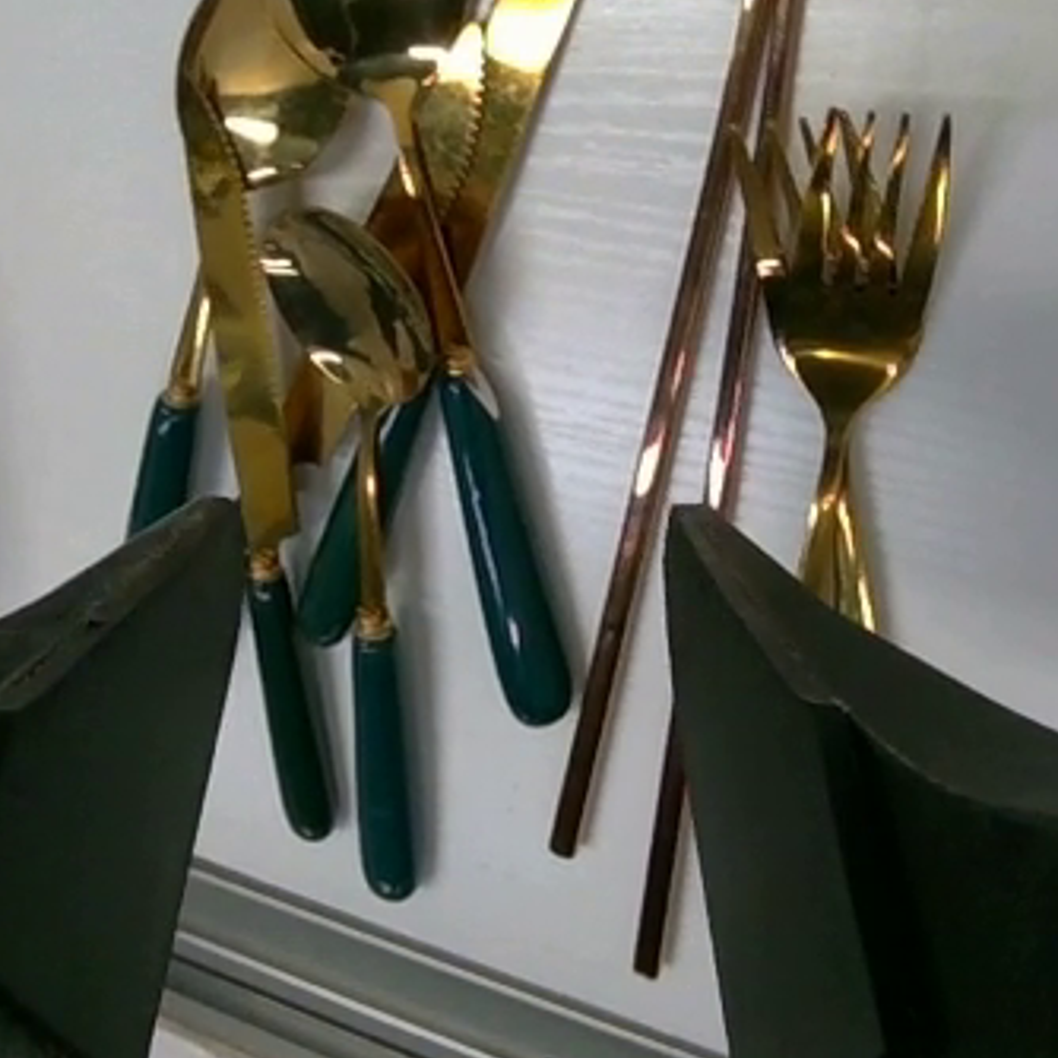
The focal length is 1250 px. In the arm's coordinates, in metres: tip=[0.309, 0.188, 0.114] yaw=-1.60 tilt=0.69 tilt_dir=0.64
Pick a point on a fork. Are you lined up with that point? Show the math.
Fork: at (844, 299)
Where the gripper would land if it went straight down: (708, 311)
Offset right in the picture ≈ 0.025 m
Offset up in the picture ≈ 0.007 m
Picture right, in the arm's axes = (cos(yaw), sin(yaw)) = (cos(-1.60), sin(-1.60)) = (-0.029, -1.000)
Picture up, in the arm's axes = (-sin(yaw), cos(yaw)) = (1.000, -0.029)
Move = offset right × picture right + offset up × picture up = 0.025 × (-0.029, -1.000) + 0.007 × (1.000, -0.029) = (0.006, -0.025) m
Goal = tip + move = (0.309, 0.188) + (0.006, -0.025) = (0.315, 0.163) m
Length of the move = √(0.006² + (-0.025)²) = 0.026 m
Lined up (within 0.02 m)? 0.026 ≥ 0.02, so no
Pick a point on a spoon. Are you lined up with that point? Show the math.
Spoon: at (346, 299)
Where the gripper would land if it went straight down: (708, 311)
Offset right in the picture ≈ -0.059 m
Offset up in the picture ≈ 0.002 m
Picture right, in the arm's axes = (cos(yaw), sin(yaw)) = (cos(-1.60), sin(-1.60)) = (-0.029, -1.000)
Picture up, in the arm's axes = (-sin(yaw), cos(yaw)) = (1.000, -0.029)
Move = offset right × picture right + offset up × picture up = -0.059 × (-0.029, -1.000) + 0.002 × (1.000, -0.029) = (0.004, 0.059) m
Goal = tip + move = (0.309, 0.188) + (0.004, 0.059) = (0.313, 0.247) m
Length of the move = √(0.004² + 0.059²) = 0.059 m
Lined up (within 0.02 m)? 0.059 ≥ 0.02, so no
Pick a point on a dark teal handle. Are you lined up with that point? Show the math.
Dark teal handle: at (521, 622)
Where the gripper would land if it went straight down: (708, 311)
Offset right in the picture ≈ -0.034 m
Offset up in the picture ≈ -0.071 m
Picture right, in the arm's axes = (cos(yaw), sin(yaw)) = (cos(-1.60), sin(-1.60)) = (-0.029, -1.000)
Picture up, in the arm's axes = (-sin(yaw), cos(yaw)) = (1.000, -0.029)
Move = offset right × picture right + offset up × picture up = -0.034 × (-0.029, -1.000) + (-0.071) × (1.000, -0.029) = (-0.070, 0.036) m
Goal = tip + move = (0.309, 0.188) + (-0.070, 0.036) = (0.239, 0.224) m
Length of the move = √((-0.070)² + 0.036²) = 0.079 m
Lined up (within 0.02 m)? 0.079 ≥ 0.02, so no
